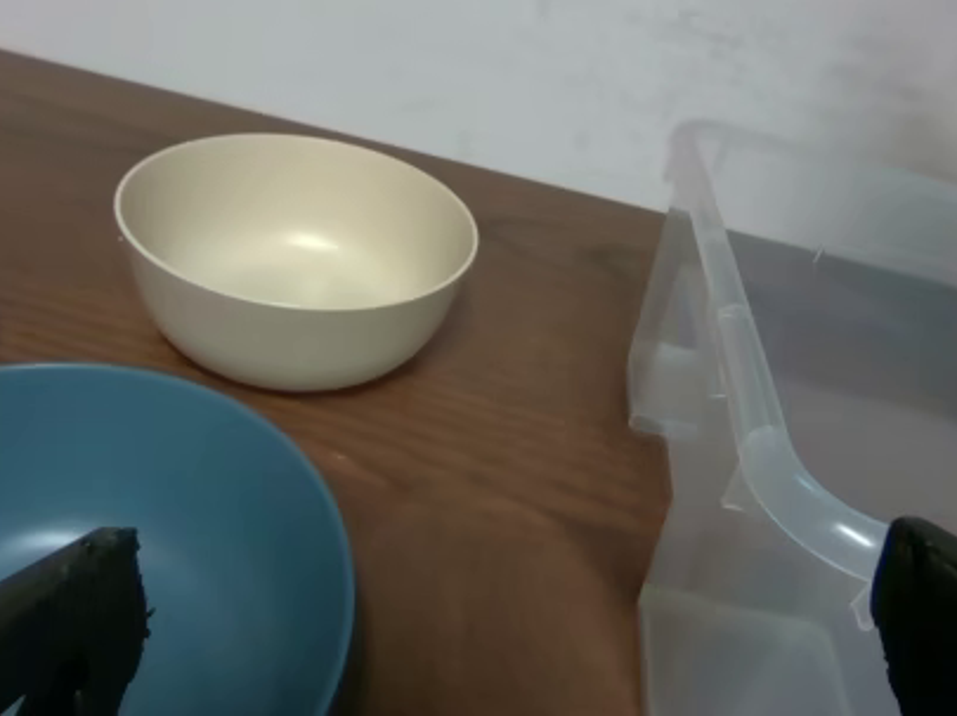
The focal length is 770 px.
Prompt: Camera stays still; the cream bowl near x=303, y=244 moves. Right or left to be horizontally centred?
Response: right

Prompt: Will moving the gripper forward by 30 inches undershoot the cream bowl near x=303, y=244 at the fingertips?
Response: no

